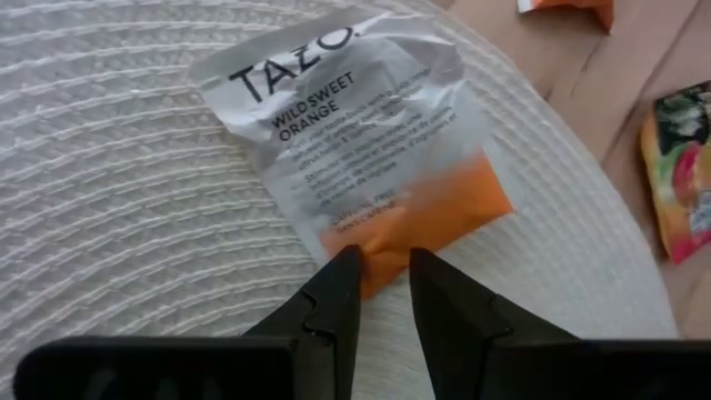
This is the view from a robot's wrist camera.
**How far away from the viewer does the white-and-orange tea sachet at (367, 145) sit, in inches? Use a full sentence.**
Measured from the camera, the white-and-orange tea sachet at (367, 145) is 3.8 inches away.

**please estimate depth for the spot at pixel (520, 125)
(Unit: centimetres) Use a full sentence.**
Along the camera's viewing axis, the spot at pixel (520, 125) is 12.4 centimetres out.

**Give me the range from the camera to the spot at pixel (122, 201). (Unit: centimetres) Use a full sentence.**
The spot at pixel (122, 201) is at a depth of 8.1 centimetres.

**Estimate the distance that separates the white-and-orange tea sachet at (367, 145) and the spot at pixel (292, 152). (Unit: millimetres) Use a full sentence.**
Between the white-and-orange tea sachet at (367, 145) and the spot at pixel (292, 152), the distance is 20 millimetres.

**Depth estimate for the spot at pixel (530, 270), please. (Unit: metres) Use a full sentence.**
The spot at pixel (530, 270) appears at a camera distance of 0.123 metres.

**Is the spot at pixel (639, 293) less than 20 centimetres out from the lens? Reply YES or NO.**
YES.

